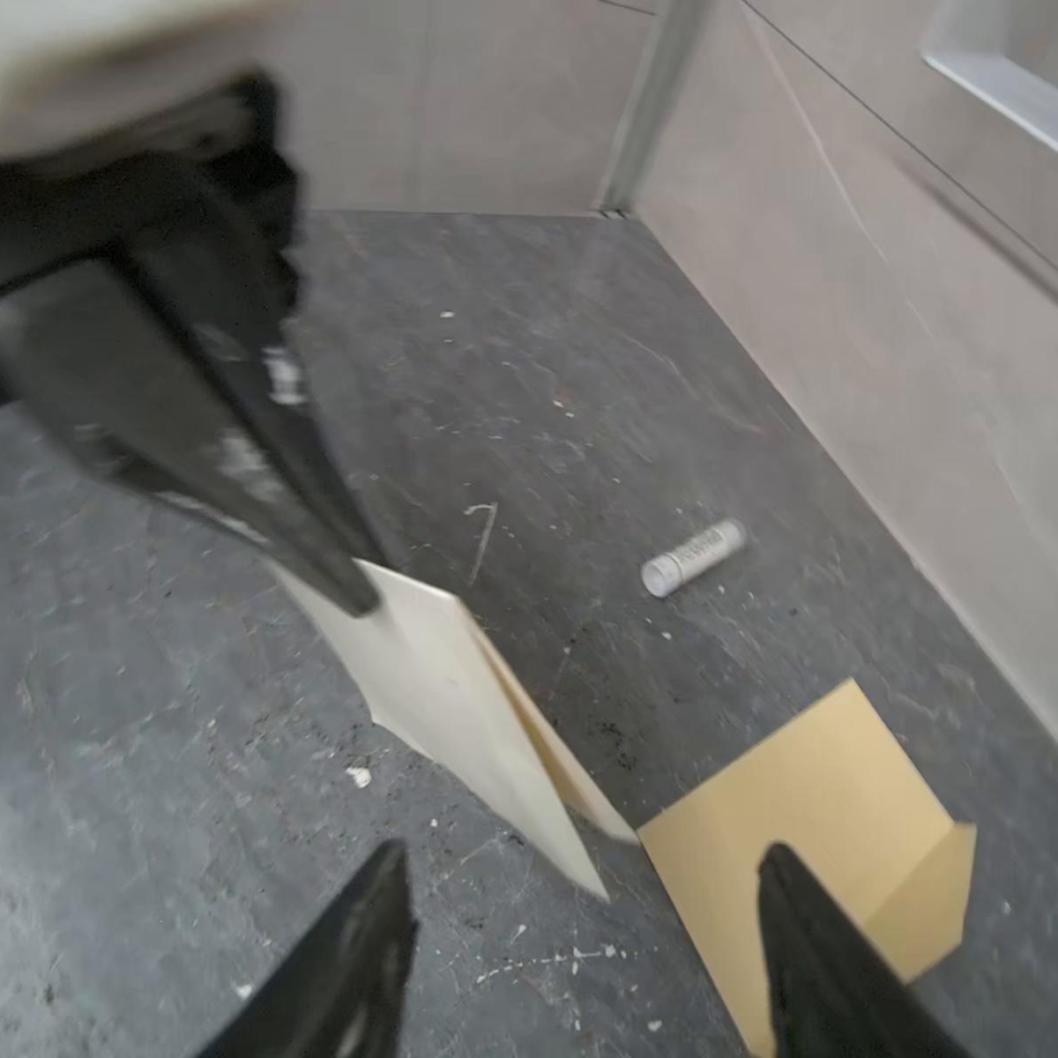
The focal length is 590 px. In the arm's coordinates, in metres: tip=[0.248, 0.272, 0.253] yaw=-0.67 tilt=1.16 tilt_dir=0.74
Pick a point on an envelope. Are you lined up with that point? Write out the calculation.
Envelope: pixel (811, 805)
Spot straight below the gripper: (396, 972)
Error right in the picture ≈ 0.248 m
Error up in the picture ≈ 0.086 m
Picture right, in the arm's axes = (cos(yaw), sin(yaw)) = (cos(-0.67), sin(-0.67)) = (0.784, -0.621)
Picture up, in the arm's axes = (-sin(yaw), cos(yaw)) = (0.621, 0.784)
Move = error right · picture right + error up · picture up = 0.248 · (0.784, -0.621) + 0.086 · (0.621, 0.784) = (0.248, -0.087) m
Goal = tip + move = (0.248, 0.272) + (0.248, -0.087) = (0.496, 0.185) m
Distance to move = √(0.248² + (-0.087)²) = 0.263 m
Lined up (within 0.02 m)? 0.263 ≥ 0.02, so no
